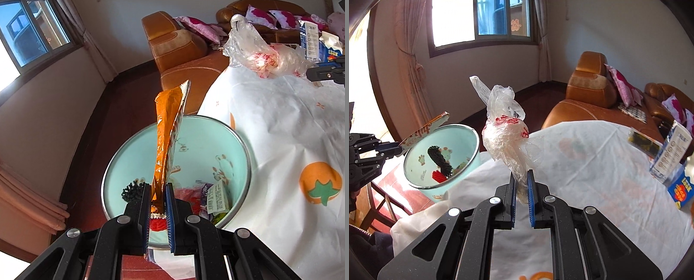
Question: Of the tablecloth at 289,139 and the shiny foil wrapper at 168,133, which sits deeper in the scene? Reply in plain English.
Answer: Between the shiny foil wrapper at 168,133 and the tablecloth at 289,139, the one that lies farther from the camera is the tablecloth.

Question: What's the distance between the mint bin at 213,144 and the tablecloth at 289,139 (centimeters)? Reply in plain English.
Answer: The estimated distance from the tablecloth at 289,139 to the mint bin at 213,144 is 15.2 cm.

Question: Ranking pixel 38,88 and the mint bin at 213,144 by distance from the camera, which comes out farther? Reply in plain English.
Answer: Of pixel 38,88 and the mint bin at 213,144, the more distant from the viewpoint is pixel 38,88.

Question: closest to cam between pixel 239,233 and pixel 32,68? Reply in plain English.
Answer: Checking pixel 239,233 against pixel 32,68, the one with less depth is pixel 239,233.

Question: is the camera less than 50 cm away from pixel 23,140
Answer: nope

